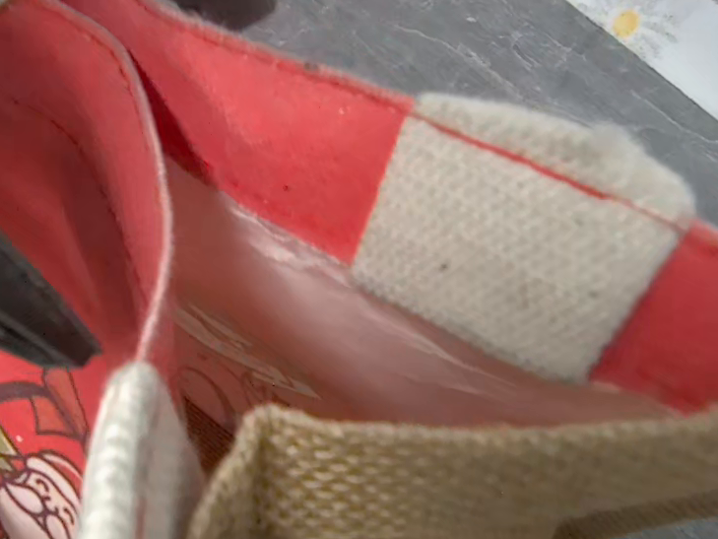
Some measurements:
Camera-to-spot at pixel (596, 170) range? I need it in meters.

0.099

Judging by depth only, is the spot at pixel (378, 2) nearer to the viewer than the spot at pixel (491, 295)?

No.

Find the depth of the spot at pixel (677, 215). I need it in meters.

0.098

